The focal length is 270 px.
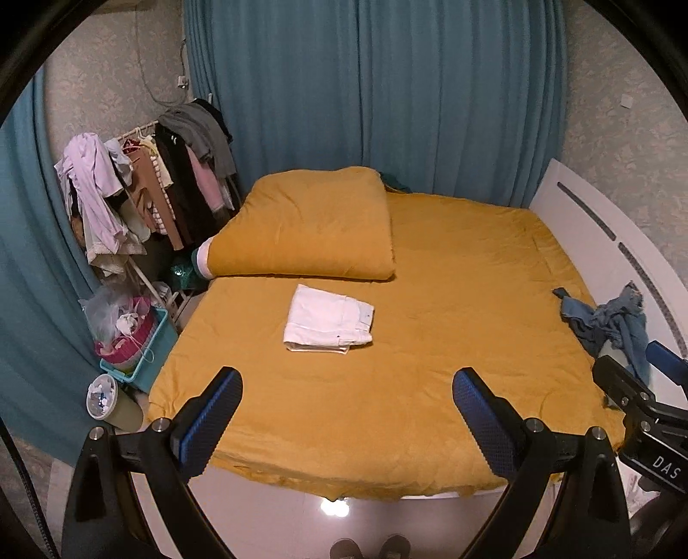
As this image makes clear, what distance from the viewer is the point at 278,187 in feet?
4.533

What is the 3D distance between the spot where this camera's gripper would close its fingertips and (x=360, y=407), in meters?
0.619

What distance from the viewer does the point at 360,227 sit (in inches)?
42.45

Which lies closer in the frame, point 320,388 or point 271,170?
point 320,388

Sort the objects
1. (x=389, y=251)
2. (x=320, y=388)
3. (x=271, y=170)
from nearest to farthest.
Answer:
(x=320, y=388)
(x=389, y=251)
(x=271, y=170)

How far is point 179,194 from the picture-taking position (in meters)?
1.180

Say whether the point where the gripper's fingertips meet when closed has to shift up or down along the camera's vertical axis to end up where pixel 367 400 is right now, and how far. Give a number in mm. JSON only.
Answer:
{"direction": "down", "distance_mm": 263}

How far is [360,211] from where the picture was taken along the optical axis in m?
1.168

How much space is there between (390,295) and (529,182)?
4.668ft

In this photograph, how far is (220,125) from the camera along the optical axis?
1.395 m

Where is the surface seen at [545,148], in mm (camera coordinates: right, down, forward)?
(1312, -953, 1199)

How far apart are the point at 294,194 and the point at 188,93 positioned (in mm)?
1321

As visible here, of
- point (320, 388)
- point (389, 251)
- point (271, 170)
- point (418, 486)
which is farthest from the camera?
point (271, 170)

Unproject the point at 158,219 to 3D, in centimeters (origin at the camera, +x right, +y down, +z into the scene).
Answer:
(-103.0, -39.8, 114.5)

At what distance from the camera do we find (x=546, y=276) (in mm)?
1036

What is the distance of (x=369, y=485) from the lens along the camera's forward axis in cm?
53.7

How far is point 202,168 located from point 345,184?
854 millimetres

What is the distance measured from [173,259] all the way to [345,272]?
119.0 centimetres

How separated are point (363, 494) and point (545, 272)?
4.077 ft

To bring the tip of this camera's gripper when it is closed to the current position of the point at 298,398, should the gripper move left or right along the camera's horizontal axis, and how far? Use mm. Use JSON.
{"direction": "left", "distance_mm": 137}

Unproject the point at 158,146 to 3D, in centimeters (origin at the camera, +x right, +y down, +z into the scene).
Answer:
(-99.2, -76.8, 97.6)

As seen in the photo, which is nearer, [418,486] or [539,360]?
[418,486]

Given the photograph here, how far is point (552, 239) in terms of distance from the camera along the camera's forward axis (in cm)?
125.6

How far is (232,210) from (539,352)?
1.859 m

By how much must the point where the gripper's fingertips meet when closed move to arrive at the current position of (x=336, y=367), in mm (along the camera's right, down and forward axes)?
(-32, 188, 649)

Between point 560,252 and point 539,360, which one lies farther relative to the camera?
point 560,252

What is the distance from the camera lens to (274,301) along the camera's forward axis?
3.247 ft
